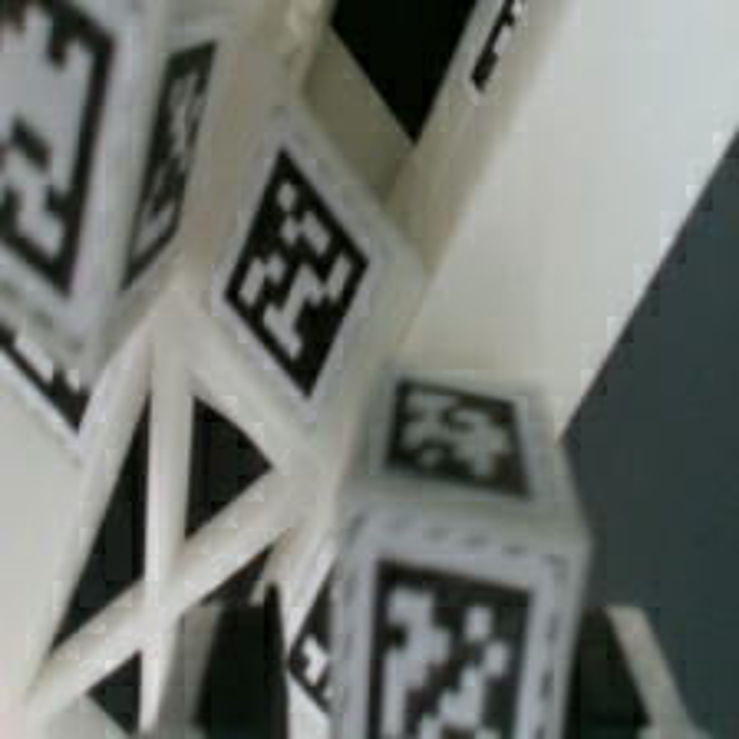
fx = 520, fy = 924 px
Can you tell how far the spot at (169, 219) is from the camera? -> approx. 3.2 inches
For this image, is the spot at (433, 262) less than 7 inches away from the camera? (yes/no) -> yes
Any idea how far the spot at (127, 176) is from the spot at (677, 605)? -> approx. 9.3 inches
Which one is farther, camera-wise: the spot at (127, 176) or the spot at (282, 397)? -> the spot at (282, 397)
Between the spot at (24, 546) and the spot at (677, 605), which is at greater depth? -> the spot at (677, 605)
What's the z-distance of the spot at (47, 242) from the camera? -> approx. 2.5 inches
